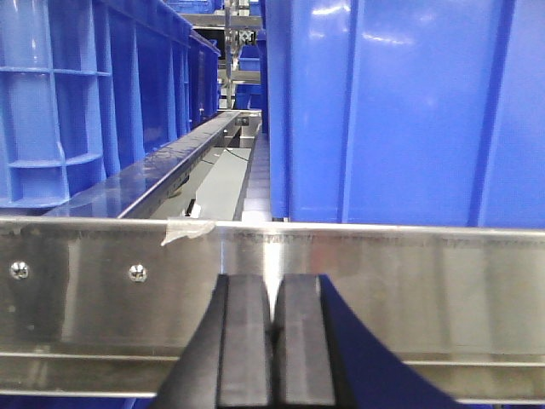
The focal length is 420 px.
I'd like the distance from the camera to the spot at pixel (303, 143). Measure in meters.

0.22 meters

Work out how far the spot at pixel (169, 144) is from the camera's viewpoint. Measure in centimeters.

49 centimeters

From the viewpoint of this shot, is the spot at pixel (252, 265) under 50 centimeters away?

yes

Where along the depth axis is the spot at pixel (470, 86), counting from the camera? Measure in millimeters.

206 millimeters

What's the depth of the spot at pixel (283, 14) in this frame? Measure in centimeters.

23 centimeters

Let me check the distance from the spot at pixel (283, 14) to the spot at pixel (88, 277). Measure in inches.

7 inches

